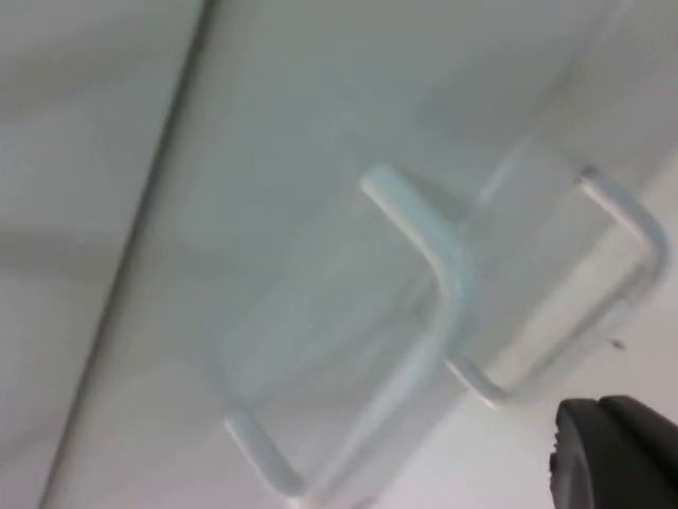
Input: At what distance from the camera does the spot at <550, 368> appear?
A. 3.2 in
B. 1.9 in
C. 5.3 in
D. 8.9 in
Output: D
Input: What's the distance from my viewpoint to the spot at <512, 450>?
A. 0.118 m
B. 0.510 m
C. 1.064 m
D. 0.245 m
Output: D
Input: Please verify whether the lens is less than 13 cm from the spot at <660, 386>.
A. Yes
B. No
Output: B
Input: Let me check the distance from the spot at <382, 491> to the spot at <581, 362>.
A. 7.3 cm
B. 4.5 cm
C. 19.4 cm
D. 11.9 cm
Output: D
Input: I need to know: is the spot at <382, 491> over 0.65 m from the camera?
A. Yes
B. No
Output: B
